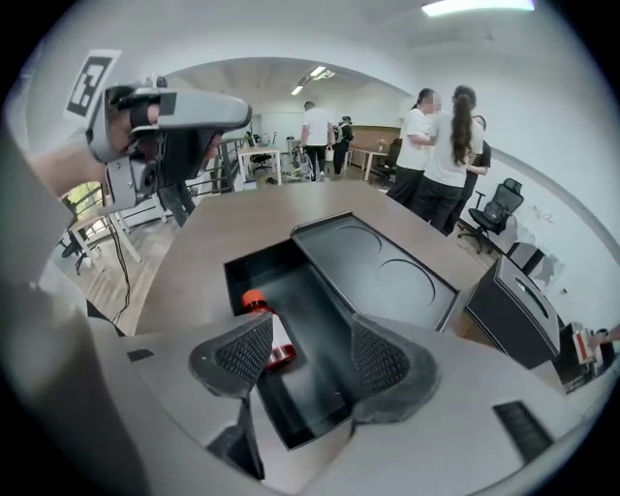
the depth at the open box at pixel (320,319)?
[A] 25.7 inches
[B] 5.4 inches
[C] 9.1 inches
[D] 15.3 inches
C

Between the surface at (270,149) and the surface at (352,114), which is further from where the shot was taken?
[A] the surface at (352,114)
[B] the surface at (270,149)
A

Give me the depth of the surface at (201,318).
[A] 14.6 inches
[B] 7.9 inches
B

